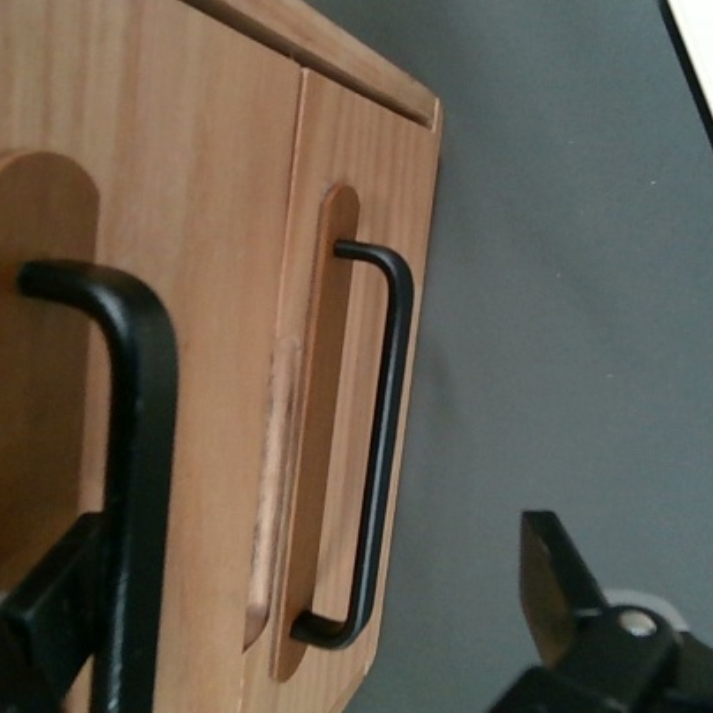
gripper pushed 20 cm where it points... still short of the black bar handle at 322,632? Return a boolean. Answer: False
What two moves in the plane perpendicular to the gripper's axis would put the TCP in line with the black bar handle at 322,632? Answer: Left 0.5 cm / down 10.7 cm
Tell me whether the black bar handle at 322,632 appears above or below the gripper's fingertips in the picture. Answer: Below
